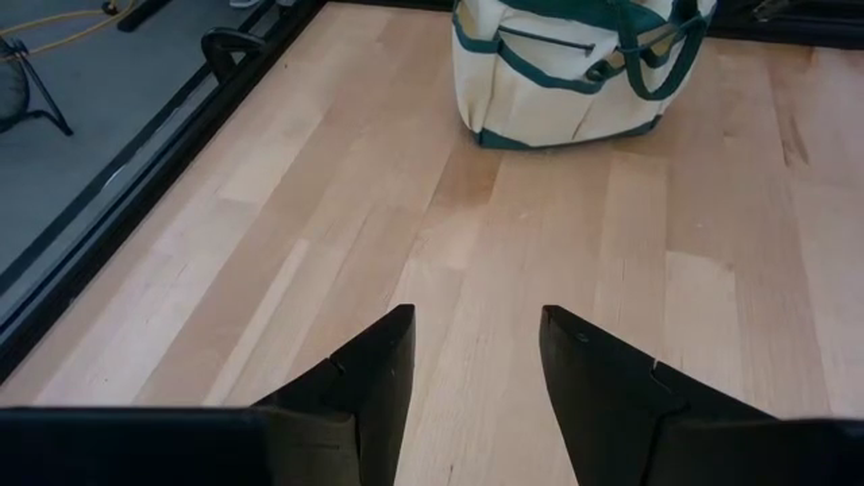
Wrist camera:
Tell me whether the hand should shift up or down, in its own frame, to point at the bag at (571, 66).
Up.
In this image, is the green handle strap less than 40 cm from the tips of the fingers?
Yes.
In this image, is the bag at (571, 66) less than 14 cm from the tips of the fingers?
No.
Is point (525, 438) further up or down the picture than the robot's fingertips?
Down.
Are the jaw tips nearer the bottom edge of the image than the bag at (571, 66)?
Yes.
